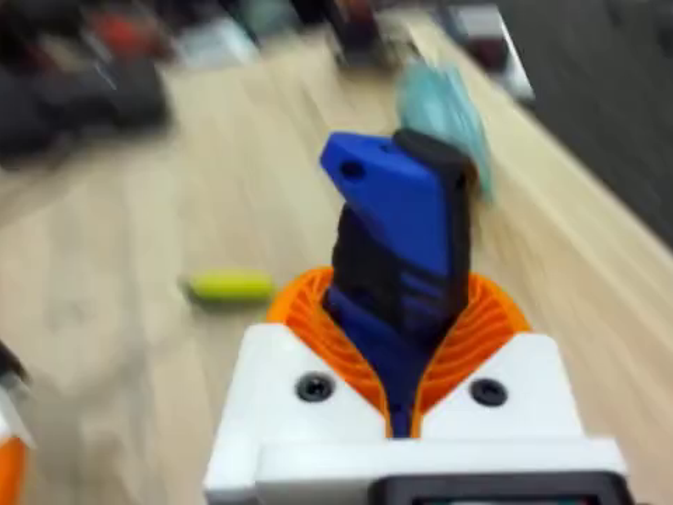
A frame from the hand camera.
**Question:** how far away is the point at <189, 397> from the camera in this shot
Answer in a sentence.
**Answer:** The camera is separated from the point at <189, 397> by 0.477 m.

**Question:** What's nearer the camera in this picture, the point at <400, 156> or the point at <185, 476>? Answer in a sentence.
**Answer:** The nearer to the camera, of the point at <400, 156> and the point at <185, 476>, is the point at <400, 156>.

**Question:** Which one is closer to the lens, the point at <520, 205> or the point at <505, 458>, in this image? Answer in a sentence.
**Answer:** Of the point at <520, 205> and the point at <505, 458>, the one in front from the camera's view is the point at <505, 458>.

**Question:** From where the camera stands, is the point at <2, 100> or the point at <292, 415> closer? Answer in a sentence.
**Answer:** Looking at the point at <2, 100> and the point at <292, 415>, what sits nearer the lens is the point at <292, 415>.

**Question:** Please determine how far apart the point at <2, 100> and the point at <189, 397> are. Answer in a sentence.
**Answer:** A straight line from the point at <2, 100> to the point at <189, 397> would be 0.522 m long.

